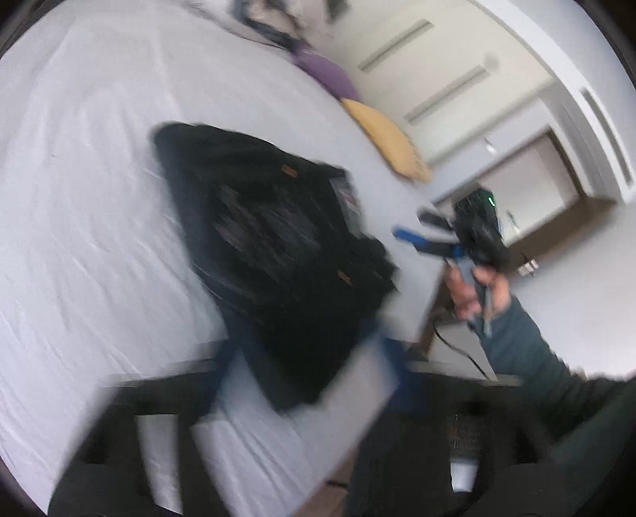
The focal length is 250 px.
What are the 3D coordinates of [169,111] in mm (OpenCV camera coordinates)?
(-179, -187, 221)

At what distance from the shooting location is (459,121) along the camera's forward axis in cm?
166.3

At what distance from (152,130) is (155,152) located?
0.122ft

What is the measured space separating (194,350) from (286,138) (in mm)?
397

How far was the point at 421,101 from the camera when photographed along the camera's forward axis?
1.770m

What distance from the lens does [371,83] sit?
1.913 m

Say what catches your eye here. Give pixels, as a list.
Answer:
- black pants [278, 254]
- white bed sheet [80, 198]
- yellow pillow [390, 139]
- purple pillow [326, 71]

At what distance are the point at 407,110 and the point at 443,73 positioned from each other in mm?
566

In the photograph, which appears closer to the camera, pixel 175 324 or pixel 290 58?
pixel 175 324

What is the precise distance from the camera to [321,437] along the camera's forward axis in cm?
18.7

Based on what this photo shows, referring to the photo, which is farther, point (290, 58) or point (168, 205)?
point (290, 58)

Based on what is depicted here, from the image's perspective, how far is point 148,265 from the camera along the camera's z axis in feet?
0.499

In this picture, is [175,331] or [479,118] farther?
[479,118]

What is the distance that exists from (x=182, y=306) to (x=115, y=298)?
53 millimetres

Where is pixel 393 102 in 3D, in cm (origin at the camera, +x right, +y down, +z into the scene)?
(76.3, -155.5, 191.3)

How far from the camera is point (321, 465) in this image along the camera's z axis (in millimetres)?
170

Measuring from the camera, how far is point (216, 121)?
0.287m

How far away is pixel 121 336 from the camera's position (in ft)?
0.383
